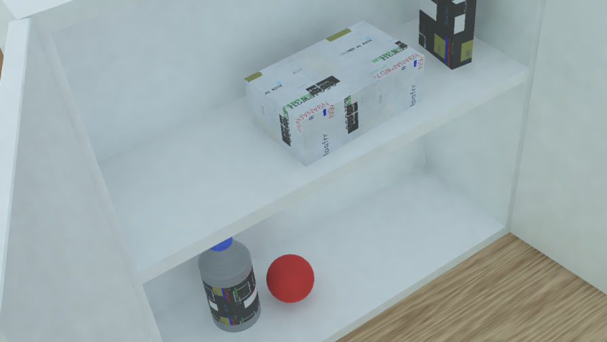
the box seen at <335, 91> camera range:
73cm
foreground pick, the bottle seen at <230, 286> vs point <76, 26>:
point <76, 26>
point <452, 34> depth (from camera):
81cm
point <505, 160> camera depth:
94cm
